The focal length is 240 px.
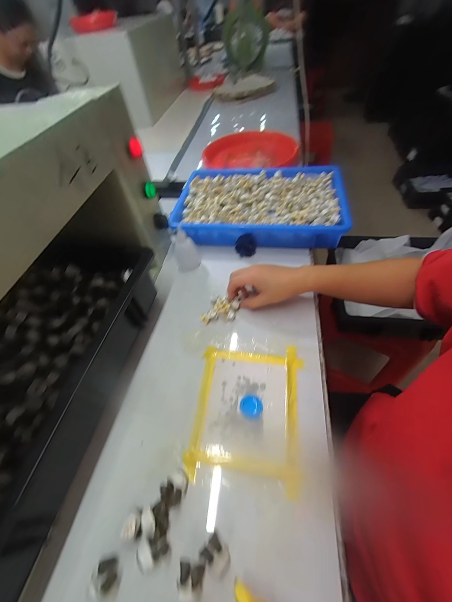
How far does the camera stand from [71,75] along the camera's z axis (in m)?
0.865

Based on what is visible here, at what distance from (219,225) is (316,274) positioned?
22.1 centimetres

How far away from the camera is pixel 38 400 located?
0.980 feet

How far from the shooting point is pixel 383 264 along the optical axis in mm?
365

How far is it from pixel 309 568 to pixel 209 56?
2770 mm

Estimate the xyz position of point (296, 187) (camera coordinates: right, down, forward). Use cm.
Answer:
(17.7, -28.4, 58.8)

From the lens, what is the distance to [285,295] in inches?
15.14

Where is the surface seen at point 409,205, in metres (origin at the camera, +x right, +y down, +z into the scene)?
(1.384, -0.723, 1.779)

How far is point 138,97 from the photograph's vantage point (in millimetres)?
957

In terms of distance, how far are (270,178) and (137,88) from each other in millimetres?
784

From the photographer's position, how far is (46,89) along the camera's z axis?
4.033 feet

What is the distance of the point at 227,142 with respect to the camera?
2.679ft

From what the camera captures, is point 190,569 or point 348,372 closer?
point 190,569

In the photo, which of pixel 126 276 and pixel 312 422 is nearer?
pixel 312 422

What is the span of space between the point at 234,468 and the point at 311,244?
409 mm

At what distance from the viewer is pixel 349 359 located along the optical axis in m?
0.858

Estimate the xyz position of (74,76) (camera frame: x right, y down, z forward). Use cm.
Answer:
(-55.9, -82.6, 86.9)

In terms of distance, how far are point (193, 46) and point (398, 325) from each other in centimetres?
235.4

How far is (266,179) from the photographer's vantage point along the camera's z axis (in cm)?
60.4

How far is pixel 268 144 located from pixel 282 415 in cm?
85.4

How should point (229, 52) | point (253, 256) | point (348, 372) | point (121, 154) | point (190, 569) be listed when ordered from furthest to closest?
1. point (229, 52)
2. point (348, 372)
3. point (253, 256)
4. point (121, 154)
5. point (190, 569)

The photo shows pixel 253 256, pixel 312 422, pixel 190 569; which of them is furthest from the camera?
pixel 253 256

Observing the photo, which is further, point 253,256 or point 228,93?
point 228,93
